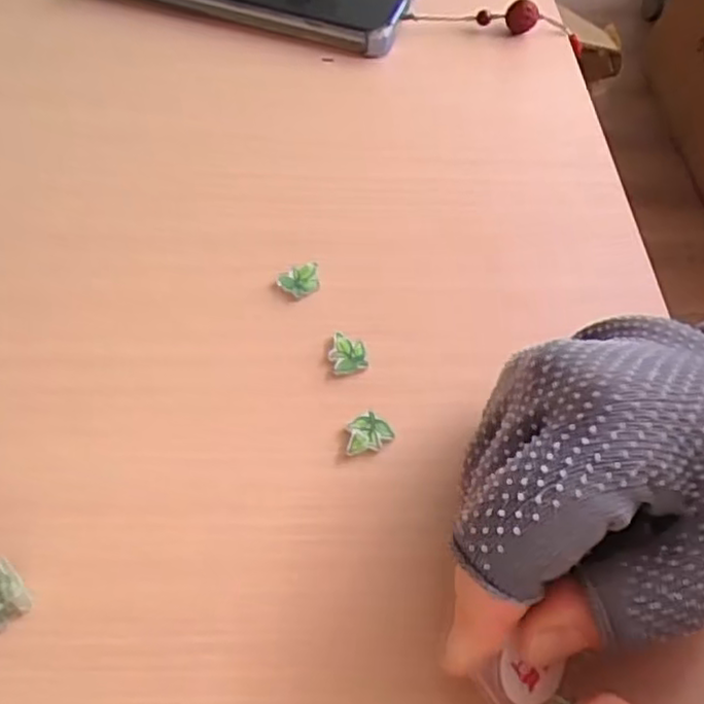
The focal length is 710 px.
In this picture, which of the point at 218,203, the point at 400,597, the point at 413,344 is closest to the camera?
the point at 400,597

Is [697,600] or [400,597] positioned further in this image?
[400,597]

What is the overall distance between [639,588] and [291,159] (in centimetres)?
22.1

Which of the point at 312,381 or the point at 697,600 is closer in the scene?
the point at 697,600

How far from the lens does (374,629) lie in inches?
7.86

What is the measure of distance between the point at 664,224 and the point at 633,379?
4.192 ft

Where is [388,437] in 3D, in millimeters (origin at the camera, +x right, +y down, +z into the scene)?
(12, 28, 234)

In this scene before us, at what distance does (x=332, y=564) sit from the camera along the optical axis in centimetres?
20.9

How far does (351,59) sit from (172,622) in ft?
0.923

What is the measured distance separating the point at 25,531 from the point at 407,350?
0.448 feet

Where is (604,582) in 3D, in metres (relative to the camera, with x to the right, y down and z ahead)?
(0.061, 0.056, 0.172)

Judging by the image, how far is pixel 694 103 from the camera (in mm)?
1353

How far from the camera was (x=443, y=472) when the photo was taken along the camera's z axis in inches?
9.02

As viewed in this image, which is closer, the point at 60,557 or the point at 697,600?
the point at 697,600

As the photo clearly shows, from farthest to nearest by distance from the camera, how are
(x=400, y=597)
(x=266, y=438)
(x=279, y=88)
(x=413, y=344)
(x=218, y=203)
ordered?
1. (x=279, y=88)
2. (x=218, y=203)
3. (x=413, y=344)
4. (x=266, y=438)
5. (x=400, y=597)

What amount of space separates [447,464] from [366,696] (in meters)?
0.074

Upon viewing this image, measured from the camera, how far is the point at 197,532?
213 mm

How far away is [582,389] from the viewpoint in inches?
6.45

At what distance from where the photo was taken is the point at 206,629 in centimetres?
19.7

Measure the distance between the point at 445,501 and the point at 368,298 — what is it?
0.277ft

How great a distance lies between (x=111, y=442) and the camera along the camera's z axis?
228 mm

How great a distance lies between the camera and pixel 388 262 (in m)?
0.280

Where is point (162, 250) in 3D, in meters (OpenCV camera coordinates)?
(-0.075, -0.040, 0.281)
